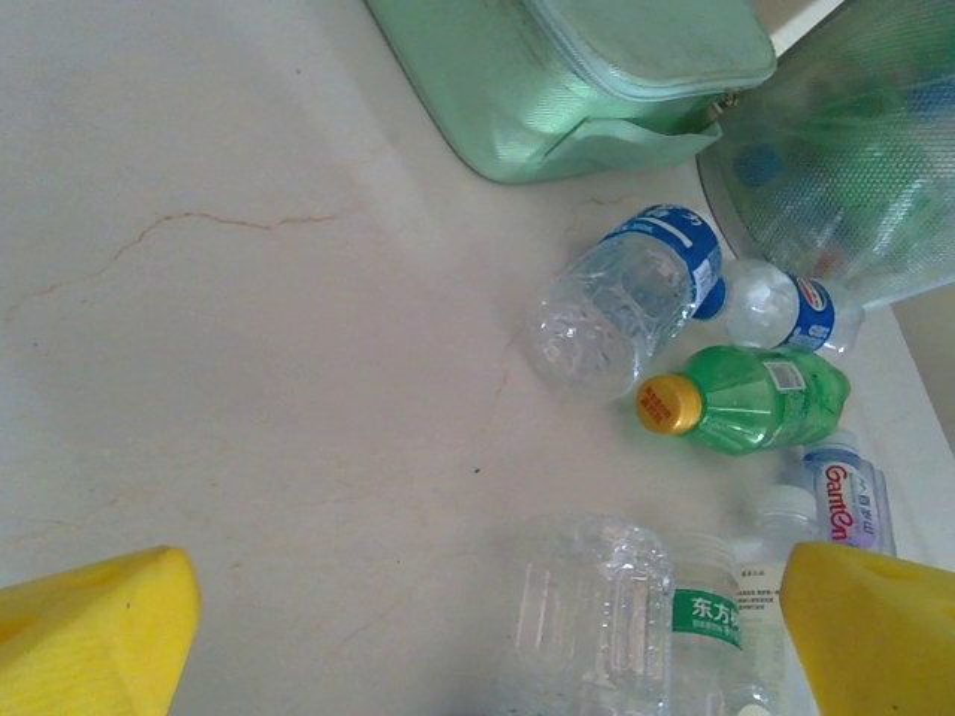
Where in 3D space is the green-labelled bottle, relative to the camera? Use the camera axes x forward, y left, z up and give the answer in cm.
(29.9, -13.4, -2.3)
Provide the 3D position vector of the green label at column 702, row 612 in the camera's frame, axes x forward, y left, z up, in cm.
(24.6, -9.5, -10.8)
